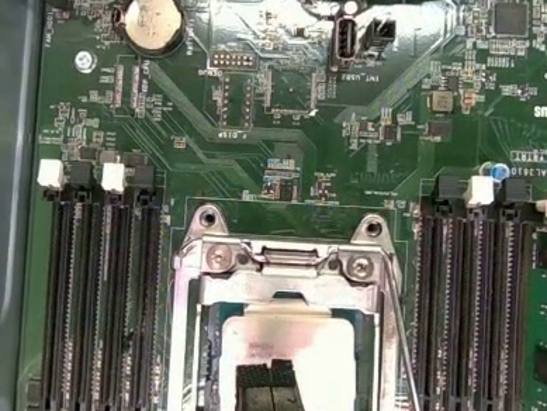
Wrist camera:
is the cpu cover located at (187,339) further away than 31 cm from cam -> Nope.
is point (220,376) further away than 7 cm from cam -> Yep.
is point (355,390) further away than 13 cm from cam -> Yep.
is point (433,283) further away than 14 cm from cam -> Yep.
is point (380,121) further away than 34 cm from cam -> Nope.
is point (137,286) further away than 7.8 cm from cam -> Yep.
